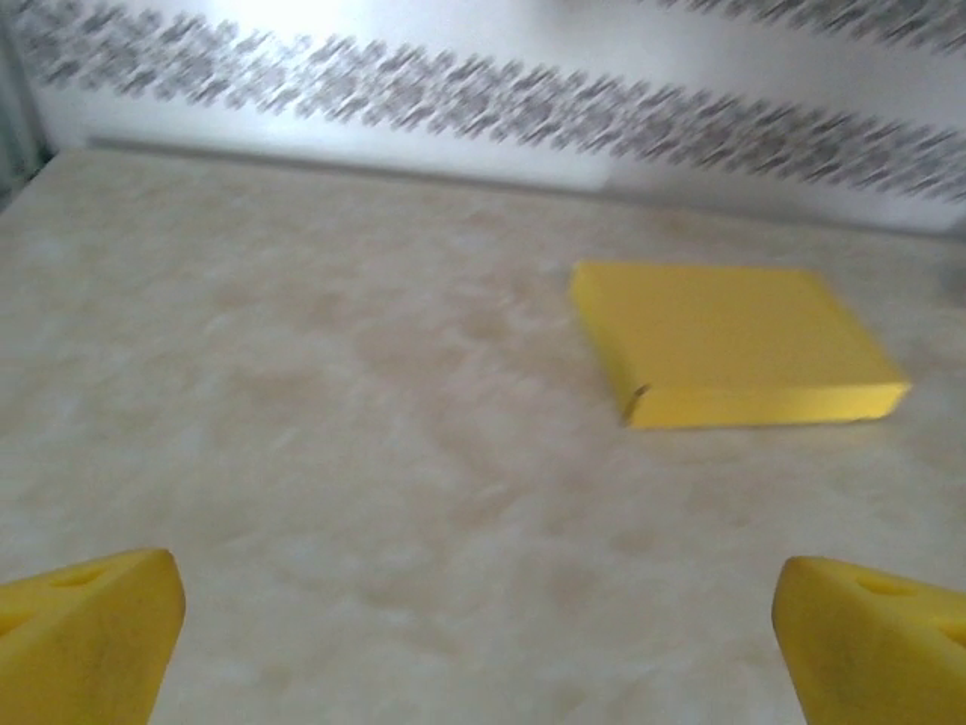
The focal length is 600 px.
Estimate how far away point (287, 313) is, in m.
0.399
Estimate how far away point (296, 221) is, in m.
0.479
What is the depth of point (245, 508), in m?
0.293
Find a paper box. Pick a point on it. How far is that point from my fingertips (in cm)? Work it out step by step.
Where the fingertips would meet: pixel (478, 584), depth ≈ 9.4 cm
Paper box: pixel (702, 346), depth ≈ 39.1 cm
Forward = object depth - fingertip depth = 39.1 - 9.4 = 29.7 cm
Right of the fingertips ≈ 15.1 cm
Down from the fingertips ≈ -4.8 cm
Distance = sqrt(forward^2 + right^2 + down^2) = sqrt(29.7^2 + 15.1^2 + (-4.8)^2) = 33.7 cm
